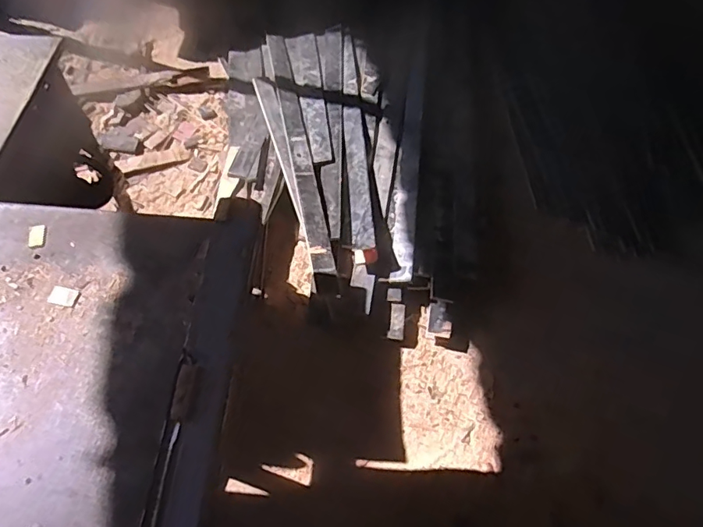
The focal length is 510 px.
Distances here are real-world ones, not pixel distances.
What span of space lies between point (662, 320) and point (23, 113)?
179.9cm

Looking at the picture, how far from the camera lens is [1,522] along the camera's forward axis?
560 mm

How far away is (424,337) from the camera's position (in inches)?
58.46

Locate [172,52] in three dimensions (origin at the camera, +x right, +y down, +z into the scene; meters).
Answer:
(-0.772, -0.911, 2.147)

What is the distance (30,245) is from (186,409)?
39.6 centimetres

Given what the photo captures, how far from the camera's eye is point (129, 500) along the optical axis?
1.903 feet

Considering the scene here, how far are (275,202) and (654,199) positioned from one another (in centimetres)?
124.7

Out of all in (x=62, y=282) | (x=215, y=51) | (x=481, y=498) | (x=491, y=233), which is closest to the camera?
(x=62, y=282)

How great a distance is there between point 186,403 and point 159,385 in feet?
0.339

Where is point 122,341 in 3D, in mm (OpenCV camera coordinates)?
(-309, 106, 675)

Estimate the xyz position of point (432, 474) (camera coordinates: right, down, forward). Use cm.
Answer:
(20.3, 53.4, 132.2)

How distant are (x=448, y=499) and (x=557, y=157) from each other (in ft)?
4.054

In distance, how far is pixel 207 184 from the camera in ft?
5.854

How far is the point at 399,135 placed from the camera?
5.779ft

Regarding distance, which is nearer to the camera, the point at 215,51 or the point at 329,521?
the point at 329,521

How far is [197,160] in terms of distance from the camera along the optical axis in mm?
1822

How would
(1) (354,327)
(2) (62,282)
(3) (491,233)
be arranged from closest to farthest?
(2) (62,282)
(1) (354,327)
(3) (491,233)

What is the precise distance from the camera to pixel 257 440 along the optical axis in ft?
4.438

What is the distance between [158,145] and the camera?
1.880 meters

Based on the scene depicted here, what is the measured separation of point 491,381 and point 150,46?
1920mm

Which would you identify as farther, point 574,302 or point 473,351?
point 574,302

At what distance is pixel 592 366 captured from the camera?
1.670 m

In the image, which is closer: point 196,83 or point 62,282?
point 62,282
